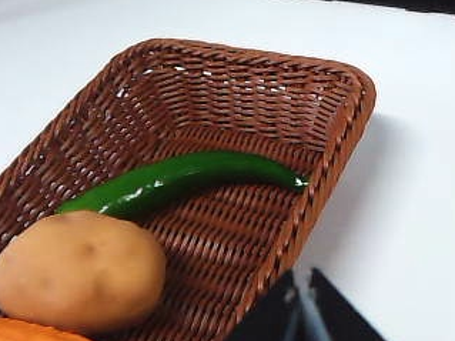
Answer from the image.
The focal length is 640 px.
Q1. Jaw opening for the potato @ <83, 271>?
a: 8.6 cm b: 4.5 cm
A1. a

Q2. Compare the basket @ <169, 99> with the potato @ <83, 271>: which one is closer to the camera?
a: the basket b: the potato
A2. b

Q3. Estimate how far the potato @ <83, 271> lies from the basket @ <169, 99> in the physical scene.
a: 10.8 cm b: 6.2 cm c: 18.9 cm d: 33.0 cm
A3. c

